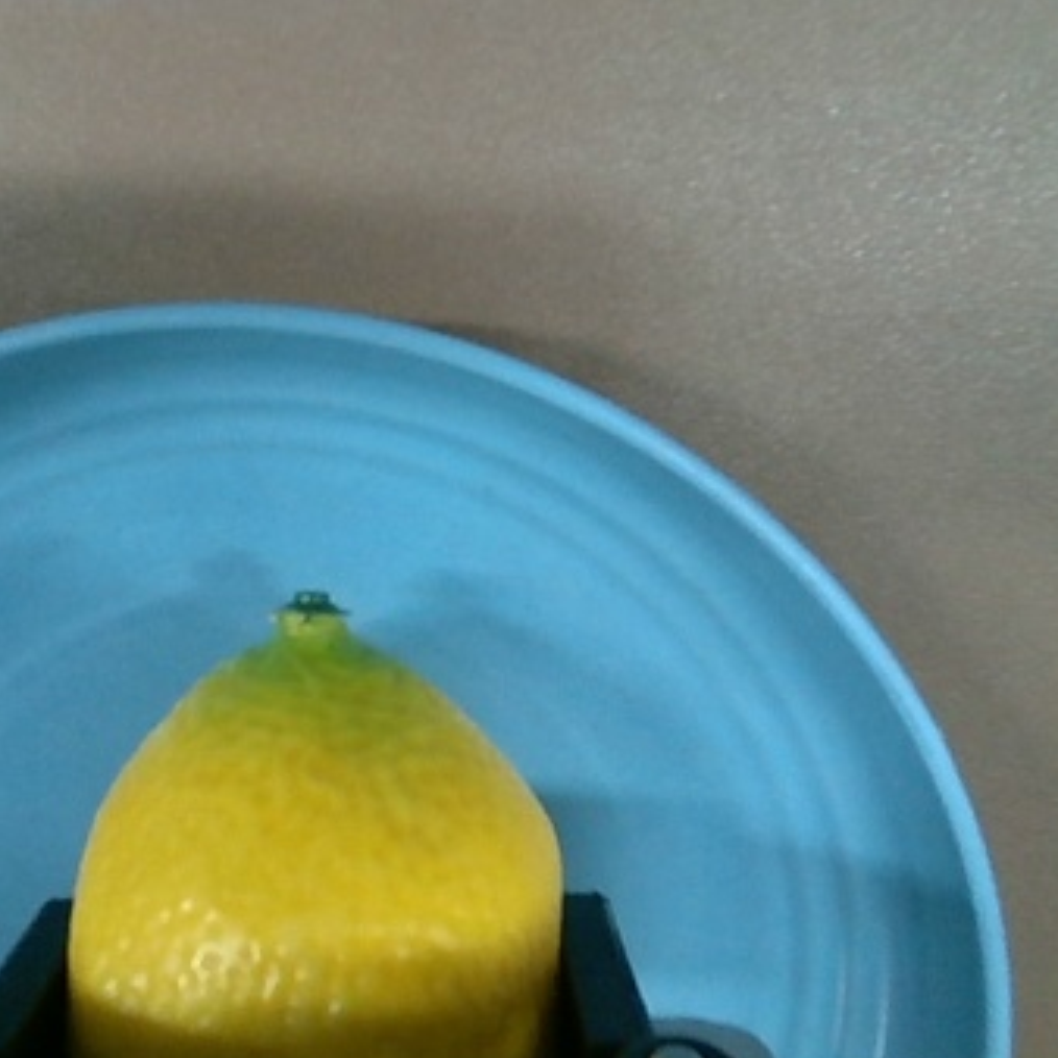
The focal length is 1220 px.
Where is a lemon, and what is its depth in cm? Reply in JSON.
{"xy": [323, 881], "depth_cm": 11.6}
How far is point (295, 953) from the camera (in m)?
0.113
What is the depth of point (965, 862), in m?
0.144
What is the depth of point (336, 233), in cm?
16.4
